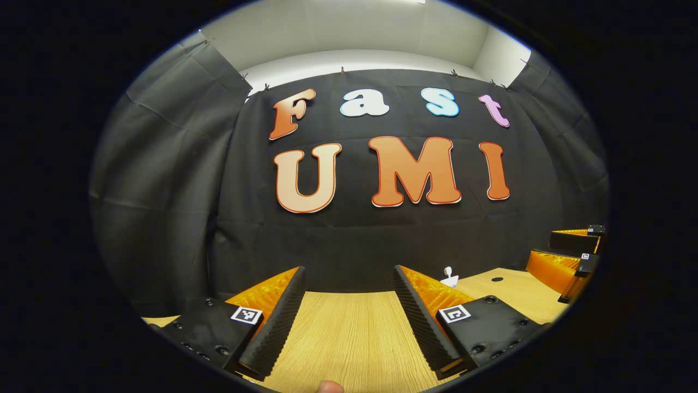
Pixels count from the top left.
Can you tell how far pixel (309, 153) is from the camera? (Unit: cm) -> 83.3cm
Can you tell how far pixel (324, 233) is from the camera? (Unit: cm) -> 76.6cm
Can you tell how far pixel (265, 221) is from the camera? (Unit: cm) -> 81.2cm
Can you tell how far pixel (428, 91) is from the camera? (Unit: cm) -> 74.8cm
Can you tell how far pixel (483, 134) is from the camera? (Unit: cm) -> 66.2cm
